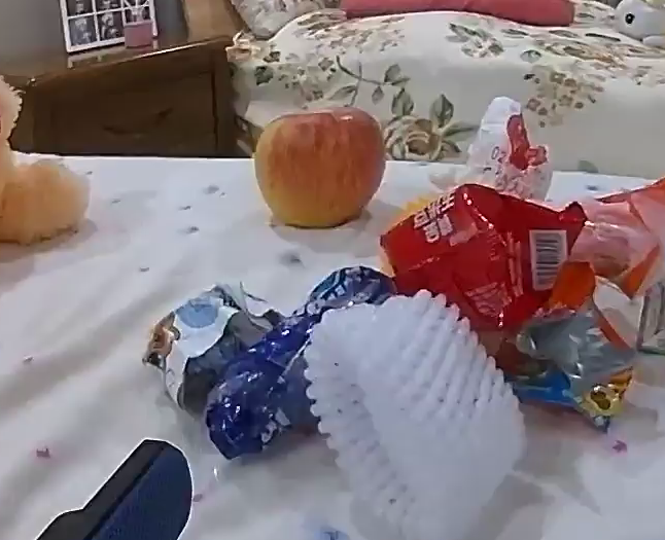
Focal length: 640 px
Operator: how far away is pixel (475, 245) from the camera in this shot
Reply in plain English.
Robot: Somewhere near 9.2 inches.
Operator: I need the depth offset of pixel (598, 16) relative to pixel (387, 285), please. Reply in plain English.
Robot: By about 50.8 inches.
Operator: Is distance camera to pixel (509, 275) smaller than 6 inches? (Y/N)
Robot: N
